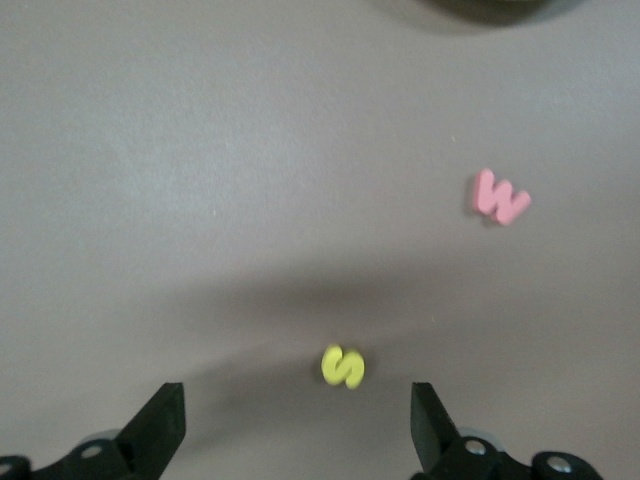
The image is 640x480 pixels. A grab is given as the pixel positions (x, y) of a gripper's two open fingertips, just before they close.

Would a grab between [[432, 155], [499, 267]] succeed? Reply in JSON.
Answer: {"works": false, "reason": "slips"}

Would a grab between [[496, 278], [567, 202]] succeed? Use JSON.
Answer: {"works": false, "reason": "misses"}

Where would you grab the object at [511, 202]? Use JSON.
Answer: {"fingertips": [[478, 233], [510, 167]]}

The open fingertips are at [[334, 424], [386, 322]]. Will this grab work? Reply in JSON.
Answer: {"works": false, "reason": "slips"}

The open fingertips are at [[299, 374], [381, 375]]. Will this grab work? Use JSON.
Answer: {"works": true}

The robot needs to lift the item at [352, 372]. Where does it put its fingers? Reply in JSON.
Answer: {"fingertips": [[322, 406], [361, 322]]}

